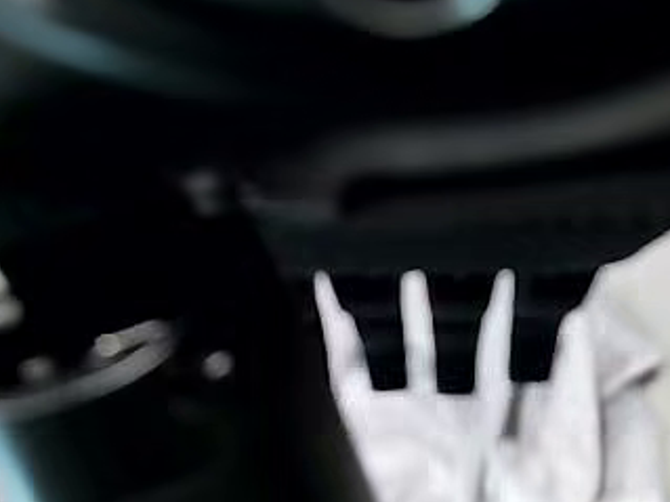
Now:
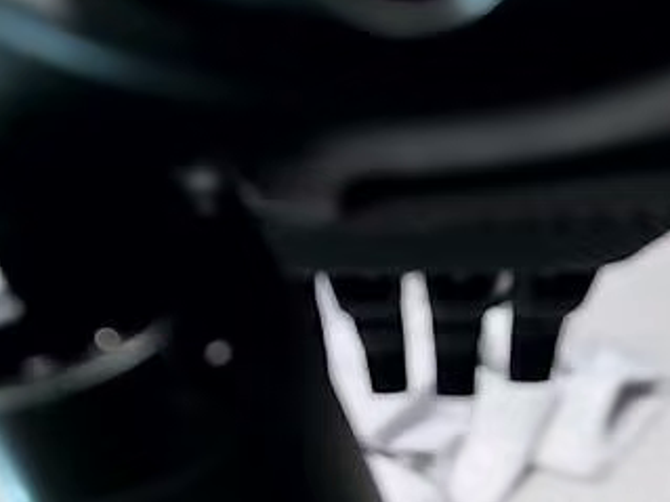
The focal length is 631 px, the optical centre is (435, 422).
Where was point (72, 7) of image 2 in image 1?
on the gripper
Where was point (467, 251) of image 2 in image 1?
on the gripper
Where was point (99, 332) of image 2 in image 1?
on the gripper
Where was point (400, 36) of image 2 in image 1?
on the gripper
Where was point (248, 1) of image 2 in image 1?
on the gripper
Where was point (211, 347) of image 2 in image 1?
on the gripper
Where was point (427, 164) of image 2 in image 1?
on the gripper
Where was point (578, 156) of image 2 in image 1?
on the gripper
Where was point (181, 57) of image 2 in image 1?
on the gripper
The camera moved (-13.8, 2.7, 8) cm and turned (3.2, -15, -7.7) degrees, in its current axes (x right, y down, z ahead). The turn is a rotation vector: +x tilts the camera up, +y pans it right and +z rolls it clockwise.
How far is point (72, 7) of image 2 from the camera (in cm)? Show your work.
Same point in image 1: it moves with the camera, so can't triangulate
Depth by eye ≈ 4.0 cm
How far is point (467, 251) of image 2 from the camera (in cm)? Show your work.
Same point in image 1: it moves with the camera, so can't triangulate
Depth by eye ≈ 6.8 cm
